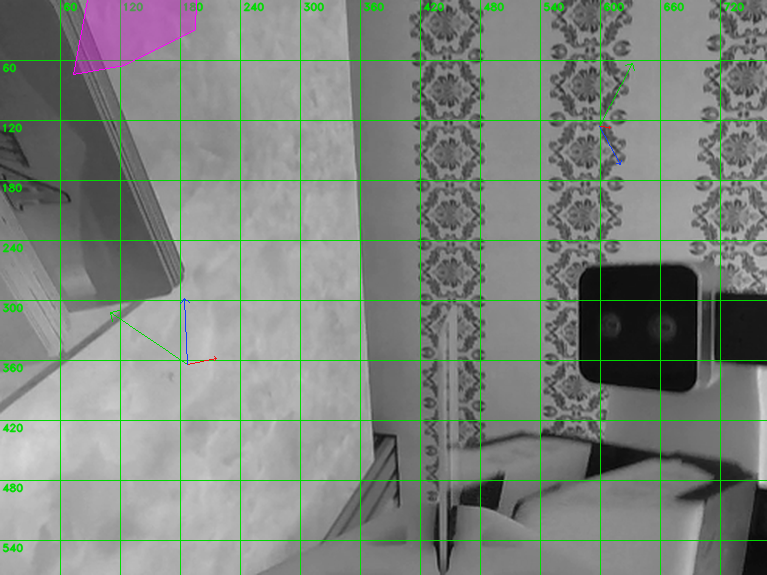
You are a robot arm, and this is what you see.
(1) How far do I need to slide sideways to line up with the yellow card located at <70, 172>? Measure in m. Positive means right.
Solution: -0.101
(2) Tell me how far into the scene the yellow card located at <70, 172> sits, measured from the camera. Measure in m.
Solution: 0.163
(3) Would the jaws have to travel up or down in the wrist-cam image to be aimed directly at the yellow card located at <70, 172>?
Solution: up
